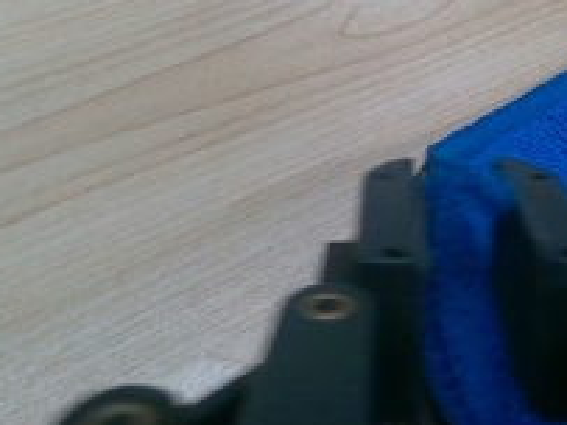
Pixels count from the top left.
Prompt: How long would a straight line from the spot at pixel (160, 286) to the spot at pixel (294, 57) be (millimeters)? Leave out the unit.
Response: 56

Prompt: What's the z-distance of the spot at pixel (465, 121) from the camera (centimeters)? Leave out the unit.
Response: 12.1

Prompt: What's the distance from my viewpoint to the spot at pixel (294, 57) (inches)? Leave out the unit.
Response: 5.2

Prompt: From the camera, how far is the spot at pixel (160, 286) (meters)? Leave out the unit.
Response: 0.110

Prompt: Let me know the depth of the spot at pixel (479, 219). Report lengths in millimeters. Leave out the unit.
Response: 94

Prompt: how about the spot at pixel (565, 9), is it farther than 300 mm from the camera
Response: nope

